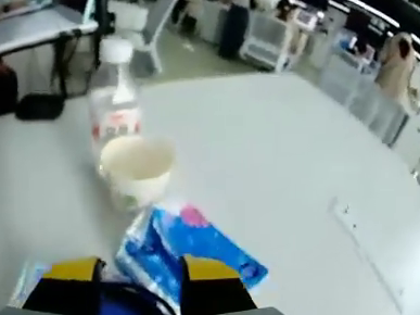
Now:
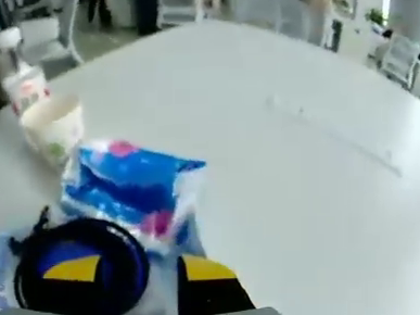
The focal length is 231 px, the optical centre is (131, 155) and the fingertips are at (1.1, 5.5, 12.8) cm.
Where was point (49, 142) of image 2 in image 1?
[125, 193]
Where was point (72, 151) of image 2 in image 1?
[145, 208]
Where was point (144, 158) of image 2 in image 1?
[212, 236]
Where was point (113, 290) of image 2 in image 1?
out of view
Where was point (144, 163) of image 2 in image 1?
[211, 243]
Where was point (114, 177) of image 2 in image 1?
[178, 251]
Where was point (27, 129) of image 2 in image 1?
[104, 167]
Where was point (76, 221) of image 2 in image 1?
[127, 284]
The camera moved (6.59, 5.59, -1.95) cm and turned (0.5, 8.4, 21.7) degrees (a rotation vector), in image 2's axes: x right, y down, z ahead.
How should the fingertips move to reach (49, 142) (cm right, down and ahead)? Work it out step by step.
In image 1: (125, 193)
Lens distortion: small
Corrected for the turn = (125, 193) rotated by (-0.5, -8.4, -21.7) degrees = (107, 201)
Disparity in y = 201 - 142 = 59 px
Pixels from centre = 201 - 155 = 46 px
Depth = (focal length * move down - pixels from centre * move ahead) / disparity = (231 * 5.59 - 46 * (-1.95)) / 59 = (1291.29 - (-89.7)) / 59 = 1380.99 / 59 = 23.4 cm
Right of the camera ≈ -8.7 cm
Down from the camera ≈ -1.3 cm
Offset = (right, down, depth) - fingertips = (-8.7, -1.3, 23.4) - (1.1, 5.5, 12.8) = (-9.8, -6.8, 10.6) cm
Between the fingers? no
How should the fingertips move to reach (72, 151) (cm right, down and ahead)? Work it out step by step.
In image 1: (145, 208)
Lens distortion: small
Corrected for the turn = (145, 208) rotated by (-0.5, -8.4, -21.7) degrees = (131, 207)
Disparity in x = 131 - 72 = 59 px
Pixels from centre = 131 - 131 = 0 px
Depth = (focal length * move right - pixels from centre * move ahead) / disparity = (231 * 6.59 - 0 * (-1.95)) / 59 = (1522.29 - 0) / 59 = 1522.29 / 59 = 25.8 cm
Right of the camera ≈ -6.8 cm
Down from the camera ≈ -0.4 cm
Offset = (right, down, depth) - fingertips = (-6.8, -0.4, 25.8) - (1.1, 5.5, 12.8) = (-7.9, -5.9, 13.0) cm
Between the fingers? no
